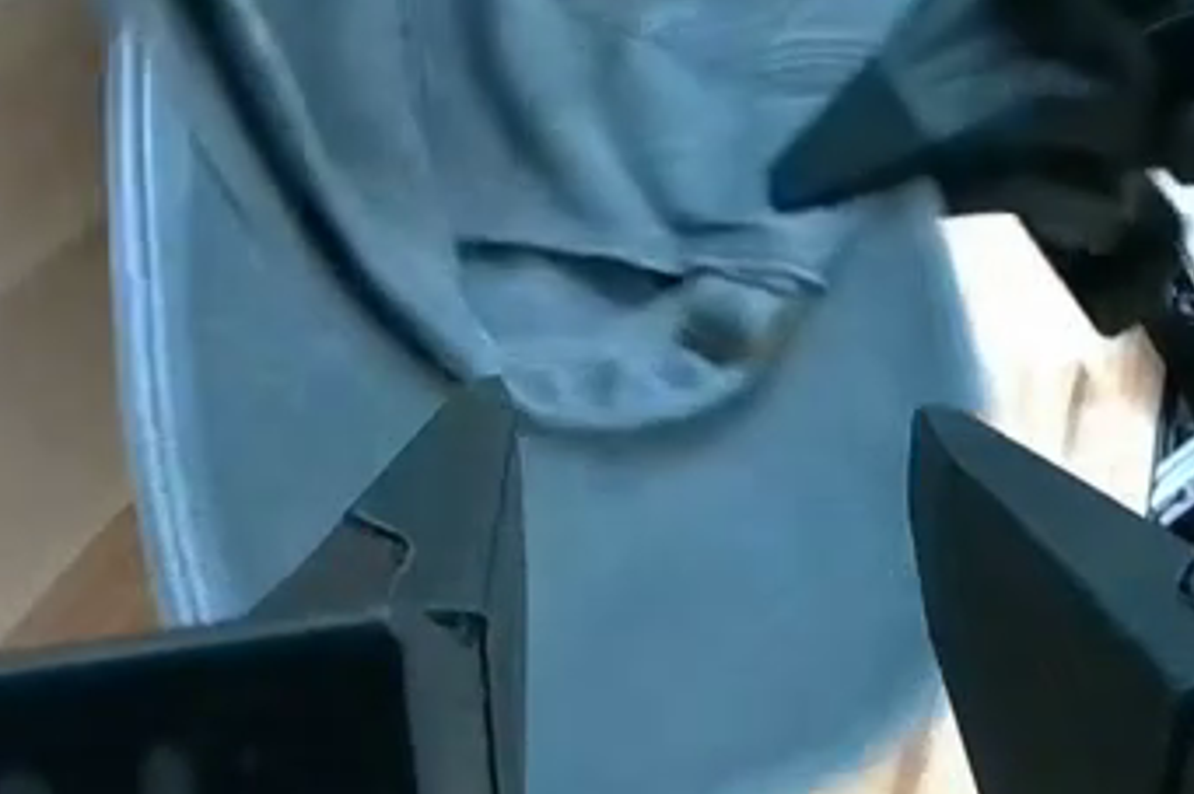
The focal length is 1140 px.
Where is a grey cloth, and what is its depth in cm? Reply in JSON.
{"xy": [460, 110], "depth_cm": 29.6}
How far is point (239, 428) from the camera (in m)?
0.233
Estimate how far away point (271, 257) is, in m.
0.244
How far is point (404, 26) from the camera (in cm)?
28.9
